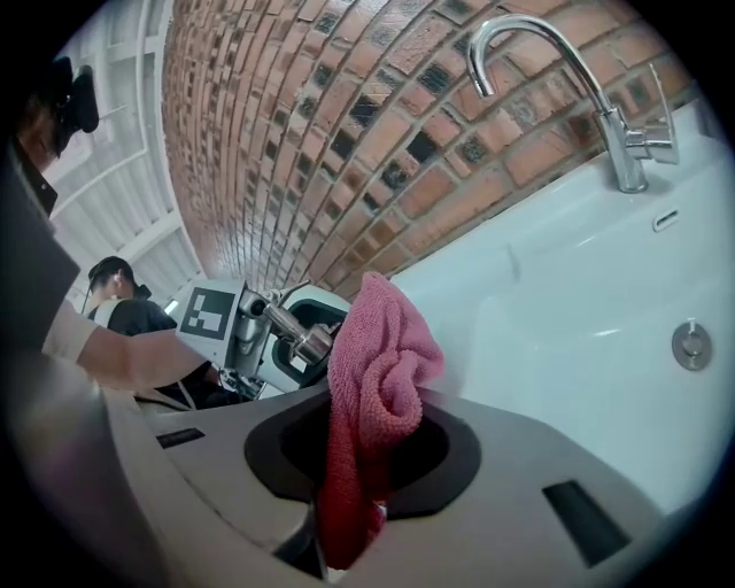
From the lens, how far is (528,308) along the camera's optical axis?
0.16 meters

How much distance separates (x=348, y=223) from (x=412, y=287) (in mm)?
225

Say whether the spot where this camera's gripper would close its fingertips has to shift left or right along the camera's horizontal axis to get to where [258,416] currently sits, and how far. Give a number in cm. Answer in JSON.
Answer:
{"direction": "left", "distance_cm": 3.6}

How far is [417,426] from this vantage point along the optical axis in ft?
0.21

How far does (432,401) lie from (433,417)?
0.48 inches

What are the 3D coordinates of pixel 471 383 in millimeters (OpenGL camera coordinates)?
(119, -101, -169)

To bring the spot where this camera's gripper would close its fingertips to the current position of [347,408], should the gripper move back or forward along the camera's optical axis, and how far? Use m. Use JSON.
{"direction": "back", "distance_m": 0.028}

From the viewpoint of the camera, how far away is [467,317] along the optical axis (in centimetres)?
23.6

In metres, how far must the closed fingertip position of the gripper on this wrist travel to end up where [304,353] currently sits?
0.05

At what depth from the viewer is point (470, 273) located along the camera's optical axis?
282 millimetres

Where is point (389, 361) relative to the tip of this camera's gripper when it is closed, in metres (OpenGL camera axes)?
(0.019, 0.016, 0.014)

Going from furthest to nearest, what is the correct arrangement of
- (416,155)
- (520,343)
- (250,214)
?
(250,214) > (416,155) > (520,343)

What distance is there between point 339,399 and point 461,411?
0.191 ft

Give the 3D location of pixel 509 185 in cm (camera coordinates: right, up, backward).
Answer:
(23.1, 18.0, -20.8)

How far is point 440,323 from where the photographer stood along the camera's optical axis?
0.905 feet

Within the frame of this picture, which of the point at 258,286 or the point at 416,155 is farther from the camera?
the point at 258,286

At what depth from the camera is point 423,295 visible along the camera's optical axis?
1.202 ft

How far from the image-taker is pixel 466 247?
0.30 m

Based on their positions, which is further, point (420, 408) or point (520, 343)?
point (520, 343)

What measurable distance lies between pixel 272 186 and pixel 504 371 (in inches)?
25.91

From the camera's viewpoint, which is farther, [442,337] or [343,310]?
[442,337]

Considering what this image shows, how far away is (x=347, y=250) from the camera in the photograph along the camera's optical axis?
0.48 metres

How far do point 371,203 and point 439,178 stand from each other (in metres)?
0.15

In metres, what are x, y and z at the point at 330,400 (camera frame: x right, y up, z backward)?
(-0.019, -0.054, -0.080)

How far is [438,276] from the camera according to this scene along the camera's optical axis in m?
0.35

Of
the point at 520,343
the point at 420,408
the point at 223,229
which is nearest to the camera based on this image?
the point at 420,408

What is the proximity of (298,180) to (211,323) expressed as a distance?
411mm
